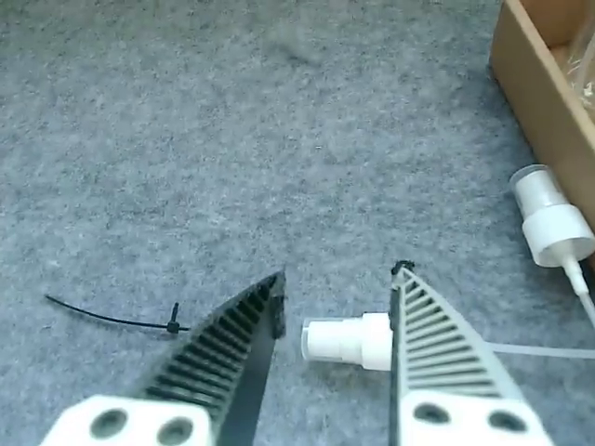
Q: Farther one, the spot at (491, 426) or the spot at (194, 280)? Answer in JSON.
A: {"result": "spot at (194, 280)"}
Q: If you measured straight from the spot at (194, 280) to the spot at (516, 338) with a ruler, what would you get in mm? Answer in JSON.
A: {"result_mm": 145}
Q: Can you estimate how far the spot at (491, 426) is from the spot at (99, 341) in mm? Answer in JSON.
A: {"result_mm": 182}
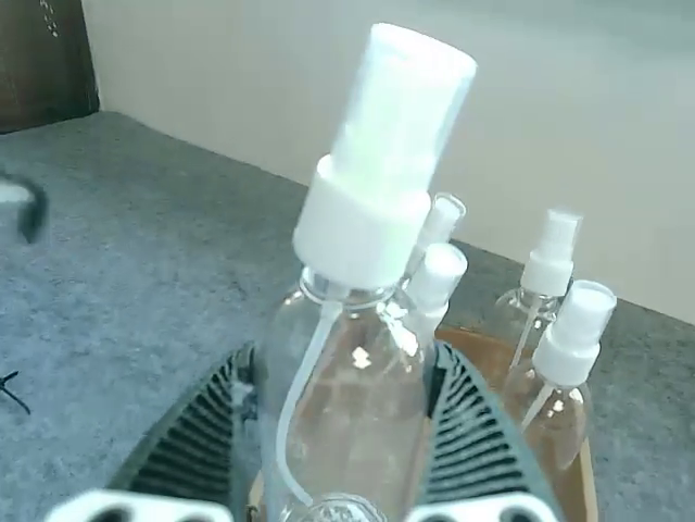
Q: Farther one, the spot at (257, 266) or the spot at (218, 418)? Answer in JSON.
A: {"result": "spot at (257, 266)"}
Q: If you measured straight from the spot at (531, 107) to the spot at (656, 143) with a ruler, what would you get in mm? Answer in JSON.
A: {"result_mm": 99}
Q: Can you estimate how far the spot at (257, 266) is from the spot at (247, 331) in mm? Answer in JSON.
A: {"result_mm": 82}
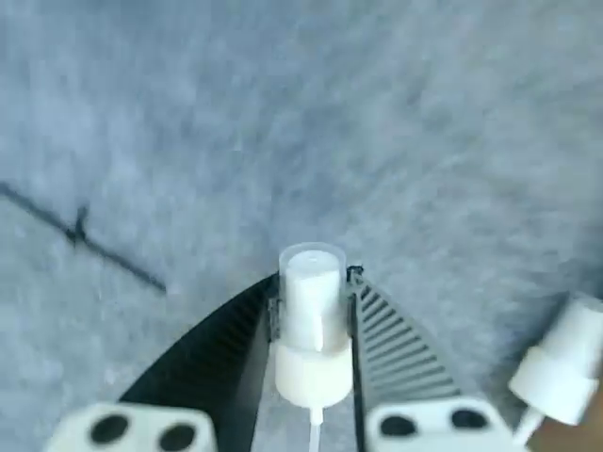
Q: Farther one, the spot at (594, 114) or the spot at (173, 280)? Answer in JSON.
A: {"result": "spot at (173, 280)"}
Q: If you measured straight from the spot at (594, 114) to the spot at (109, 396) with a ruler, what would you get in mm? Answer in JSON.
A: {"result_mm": 193}
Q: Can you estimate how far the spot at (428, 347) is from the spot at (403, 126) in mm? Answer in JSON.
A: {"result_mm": 64}
